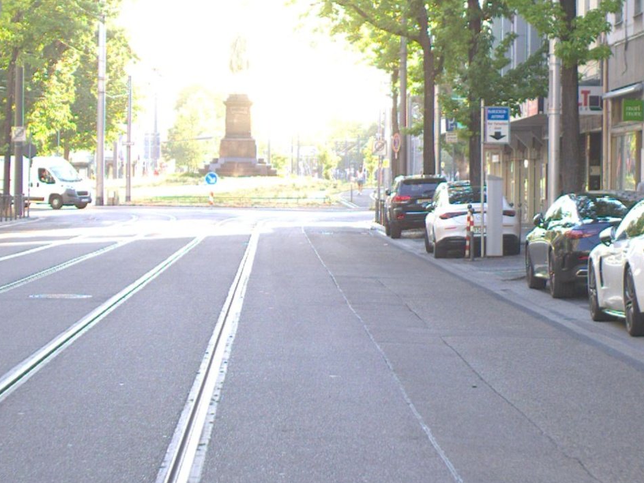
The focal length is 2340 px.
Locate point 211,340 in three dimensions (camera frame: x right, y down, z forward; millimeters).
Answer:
(-1009, 899, 21294)

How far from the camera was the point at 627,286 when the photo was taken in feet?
84.7

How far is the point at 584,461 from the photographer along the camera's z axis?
1286 cm

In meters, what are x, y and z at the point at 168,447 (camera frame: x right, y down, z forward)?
(-0.86, 1.15, 13.18)

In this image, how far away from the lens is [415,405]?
1549 cm

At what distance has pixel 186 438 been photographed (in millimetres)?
13532

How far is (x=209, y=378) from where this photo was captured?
1753 cm

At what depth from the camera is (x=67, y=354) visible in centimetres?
1962

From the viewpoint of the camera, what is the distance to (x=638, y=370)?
19.3 m

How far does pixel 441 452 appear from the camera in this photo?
12.9 m

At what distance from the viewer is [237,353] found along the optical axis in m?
20.4

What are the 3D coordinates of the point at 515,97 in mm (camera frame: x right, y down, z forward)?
(4515, -3325, 54523)
